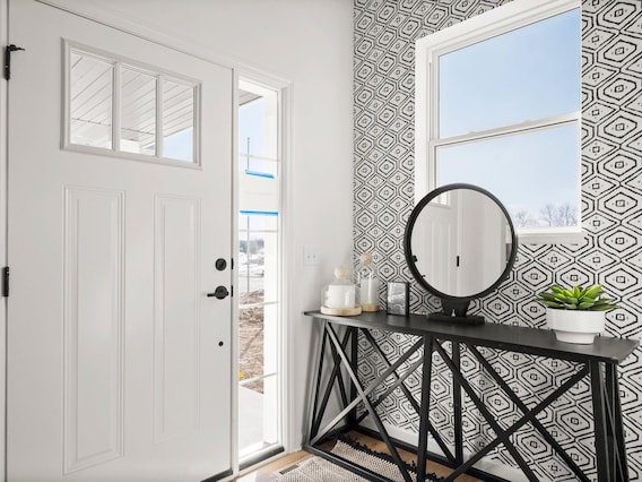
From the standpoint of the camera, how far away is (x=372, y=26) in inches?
105

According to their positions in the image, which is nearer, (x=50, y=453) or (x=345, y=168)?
(x=50, y=453)

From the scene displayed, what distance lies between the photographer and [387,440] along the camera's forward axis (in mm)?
2087

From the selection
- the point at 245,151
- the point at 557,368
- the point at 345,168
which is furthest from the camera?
the point at 345,168

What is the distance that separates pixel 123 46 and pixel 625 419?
2.52 metres

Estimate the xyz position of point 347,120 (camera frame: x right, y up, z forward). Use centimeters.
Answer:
(17, 76, 273)

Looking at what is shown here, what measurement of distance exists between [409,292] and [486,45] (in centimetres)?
139

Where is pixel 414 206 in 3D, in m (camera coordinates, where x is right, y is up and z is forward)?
(0.53, 0.20, 2.45)

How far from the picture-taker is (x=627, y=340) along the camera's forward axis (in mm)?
1700

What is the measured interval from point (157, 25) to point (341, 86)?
118 cm

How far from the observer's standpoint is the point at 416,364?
6.81ft

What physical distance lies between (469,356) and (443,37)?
1.72 meters

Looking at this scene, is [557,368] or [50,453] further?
[557,368]

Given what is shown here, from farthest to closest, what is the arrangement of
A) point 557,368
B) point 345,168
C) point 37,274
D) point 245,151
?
point 345,168
point 245,151
point 557,368
point 37,274

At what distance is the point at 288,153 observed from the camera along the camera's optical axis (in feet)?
7.82

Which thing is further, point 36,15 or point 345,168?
point 345,168

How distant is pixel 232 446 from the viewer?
2.11 metres

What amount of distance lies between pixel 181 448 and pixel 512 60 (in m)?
2.46

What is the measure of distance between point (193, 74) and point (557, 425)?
2.26 m

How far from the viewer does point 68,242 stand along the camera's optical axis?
5.33ft

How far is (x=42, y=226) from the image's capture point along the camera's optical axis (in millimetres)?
1562

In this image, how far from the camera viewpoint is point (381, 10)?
2621mm

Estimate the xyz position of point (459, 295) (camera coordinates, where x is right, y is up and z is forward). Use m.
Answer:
(0.67, -0.27, 2.10)
